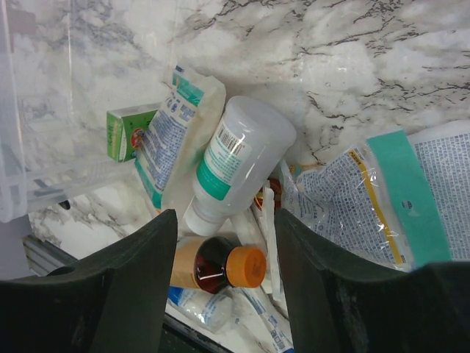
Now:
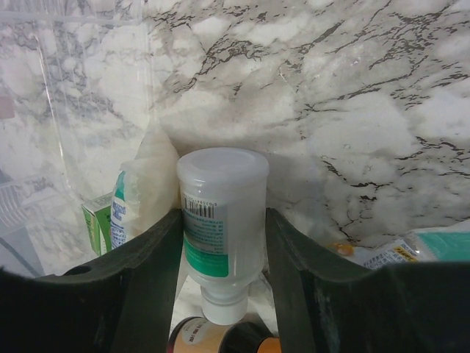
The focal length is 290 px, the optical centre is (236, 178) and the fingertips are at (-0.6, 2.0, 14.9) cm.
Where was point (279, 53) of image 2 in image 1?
[288, 3]
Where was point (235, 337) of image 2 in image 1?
[211, 244]
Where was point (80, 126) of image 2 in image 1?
[96, 55]
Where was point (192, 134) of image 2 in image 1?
[203, 67]
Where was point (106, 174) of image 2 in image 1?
[114, 103]
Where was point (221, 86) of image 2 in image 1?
[236, 27]
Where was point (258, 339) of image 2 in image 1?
[229, 247]
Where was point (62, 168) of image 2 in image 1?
[68, 95]
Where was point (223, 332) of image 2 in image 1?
[201, 242]
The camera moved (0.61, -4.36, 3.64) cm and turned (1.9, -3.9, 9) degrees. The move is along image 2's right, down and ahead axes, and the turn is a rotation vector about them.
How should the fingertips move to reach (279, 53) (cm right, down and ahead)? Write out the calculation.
Match in image 1: (288, 3)
Lens distortion: small
Without the rotation = (288, 3) rotated by (-1.9, 3.9, -9) degrees = (280, 7)
Parallax in y = 7 - 53 = -46 px
Pixels from centre = 7 - 178 = -171 px
Depth = (focal length * move down - pixels from centre * move ahead) / parallax = (290 * (-4.36) - (-171) * 3.64) / (-46) = (-1264.4 - (-622.44)) / (-46) = -641.96 / (-46) = 14.0 cm
Right of the camera = (x - centre x) * depth / focal length = (279 - 236) * 14.0 / 290 = 2.1 cm
Down from the camera = (y - centre y) * depth / focal length = (53 - 178) * 14.0 / 290 = -6.0 cm
From the fingertips = (right, down, depth) - fingertips = (2.1, -6.0, 14.0) - (-0.6, 2.0, 14.9) = (2.7, -8.0, -0.9) cm
Would the fingertips close on that exact spot? no
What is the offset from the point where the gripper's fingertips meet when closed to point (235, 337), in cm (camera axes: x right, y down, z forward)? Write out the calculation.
Match in image 1: (211, 244)
Lens distortion: small
Without the rotation = (211, 244) rotated by (-1.9, 3.9, -9) degrees = (242, 256)
Parallax in y = 256 - 337 = -81 px
Pixels from centre = 256 - 178 = 78 px
Depth = (focal length * move down - pixels from centre * move ahead) / parallax = (290 * (-4.36) - 78 * 3.64) / (-81) = (-1264.4 - 283.92) / (-81) = -1548.32 / (-81) = 19.1 cm
Right of the camera = (x - centre x) * depth / focal length = (235 - 236) * 19.1 / 290 = -0.1 cm
Down from the camera = (y - centre y) * depth / focal length = (337 - 178) * 19.1 / 290 = 10.5 cm
From the fingertips = (right, down, depth) - fingertips = (-0.1, 10.5, 19.1) - (-0.6, 2.0, 14.9) = (0.5, 8.5, 4.2) cm
Would the fingertips close on that exact spot? no
